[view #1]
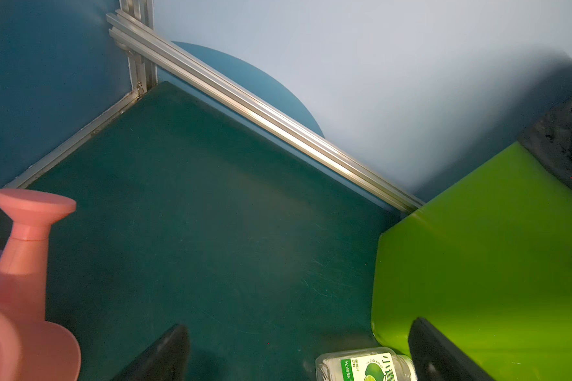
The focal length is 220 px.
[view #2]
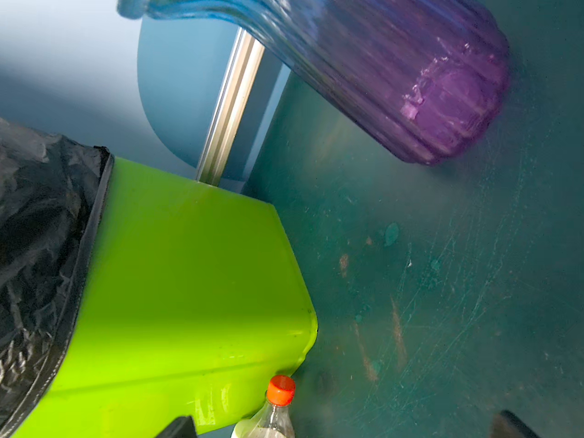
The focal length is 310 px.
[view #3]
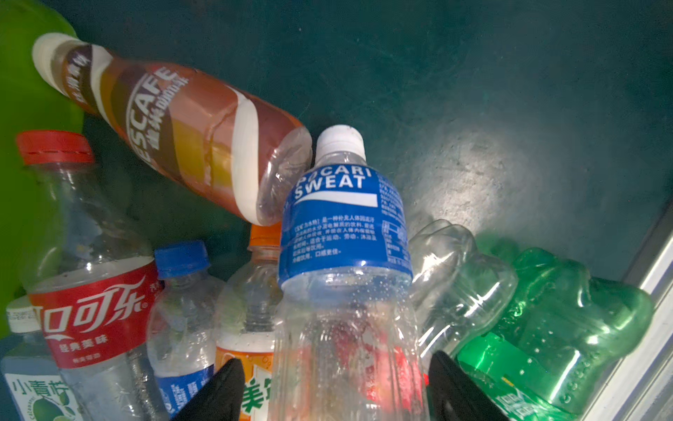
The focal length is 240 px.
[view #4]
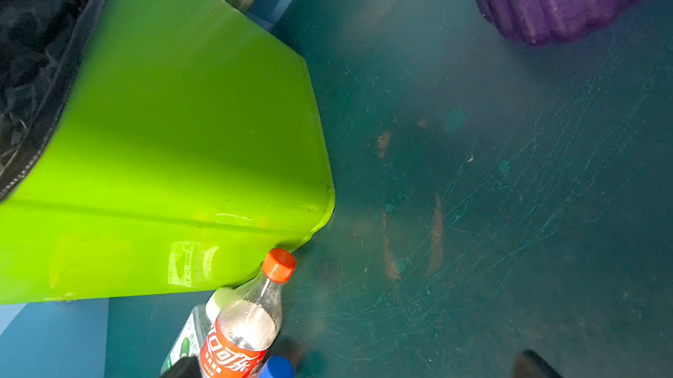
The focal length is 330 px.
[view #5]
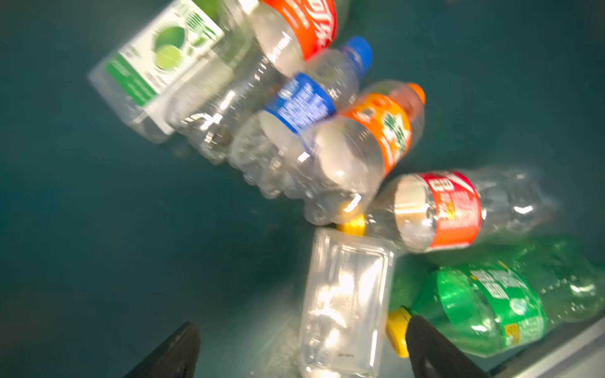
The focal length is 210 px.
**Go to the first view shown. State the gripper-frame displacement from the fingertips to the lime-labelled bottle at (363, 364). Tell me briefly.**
Go 9.4 centimetres right, 23.0 centimetres down and 11.2 centimetres forward.

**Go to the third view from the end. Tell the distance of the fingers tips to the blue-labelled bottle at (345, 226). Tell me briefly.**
Distance is 5.2 centimetres.

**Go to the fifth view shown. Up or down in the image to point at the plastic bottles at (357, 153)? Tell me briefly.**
Head up to aim at the plastic bottles at (357, 153).

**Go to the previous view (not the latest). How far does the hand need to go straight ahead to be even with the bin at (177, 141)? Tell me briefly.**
Close to 15.2 centimetres.

